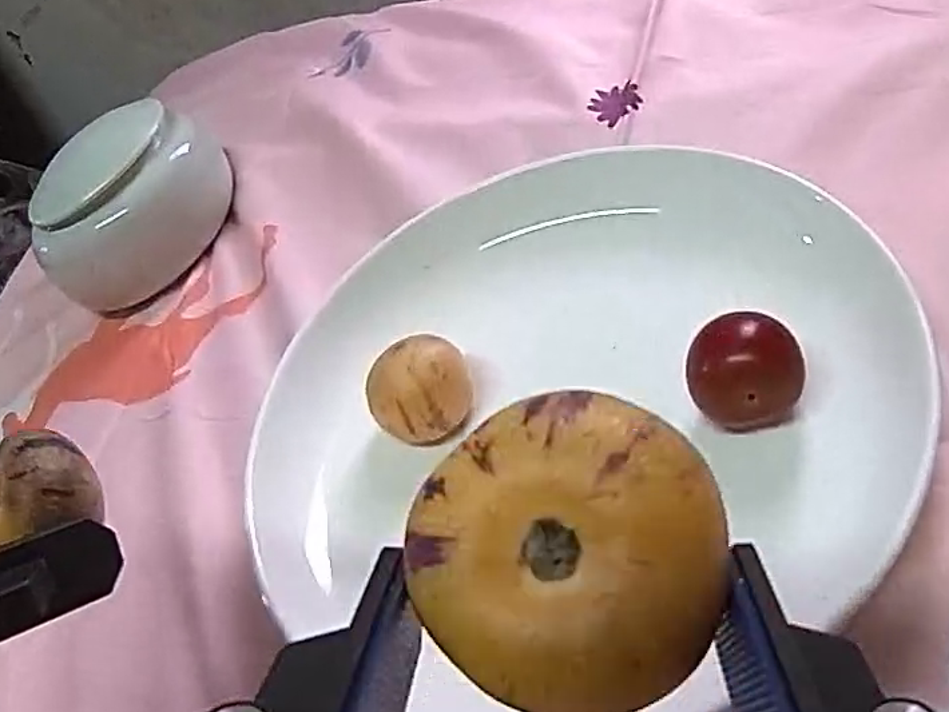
Does a rightward nudge carry the red cherry tomato at (743, 360) toward the centre or away from the centre of the image?
=> away from the centre
Which side of the frame, right or left, is free of the red cherry tomato at (743, 360)?
=> left
